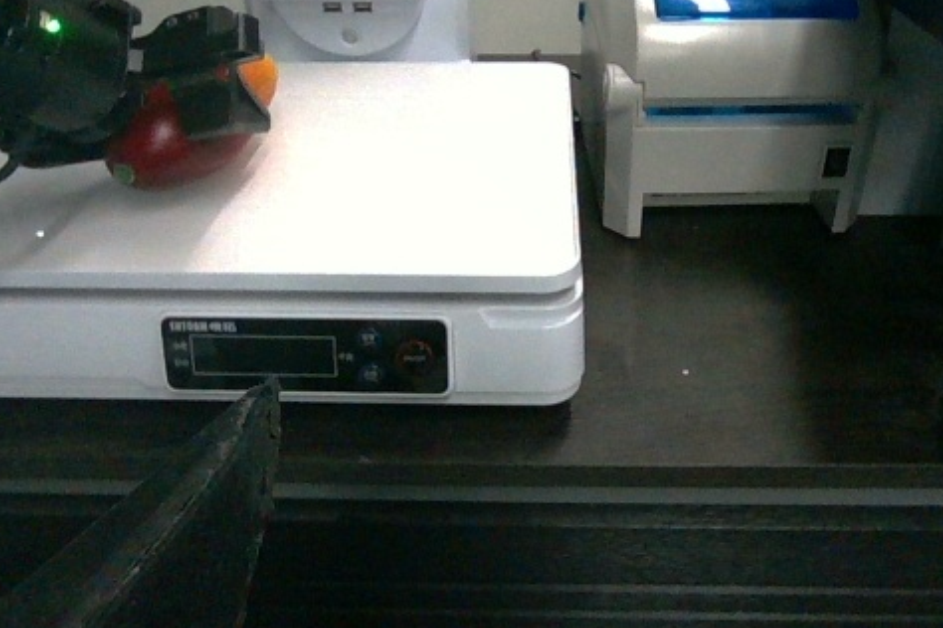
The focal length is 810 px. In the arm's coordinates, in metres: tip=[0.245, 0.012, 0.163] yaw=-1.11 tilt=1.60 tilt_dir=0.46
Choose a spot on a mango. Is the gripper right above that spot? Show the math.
Mango: pixel (172, 140)
Spot straight below the gripper: below the picture
Gap right in the picture ~ -0.177 m
Gap up in the picture ~ 0.270 m
Picture right, in the arm's axes = (cos(yaw), sin(yaw)) = (cos(-1.11), sin(-1.11)) = (0.445, -0.896)
Picture up, in the arm's axes = (-sin(yaw), cos(yaw)) = (0.896, 0.445)
Move = gap right * picture right + gap up * picture up = -0.177 * (0.445, -0.896) + 0.270 * (0.896, 0.445) = (0.163, 0.279) m
Target = tip + move = (0.245, 0.012) + (0.163, 0.279) = (0.408, 0.291) m
Length of the move = sqrt(0.163**2 + 0.279**2) = 0.323 m
Lined up (within 0.02 m)? 0.323 >= 0.02, so no
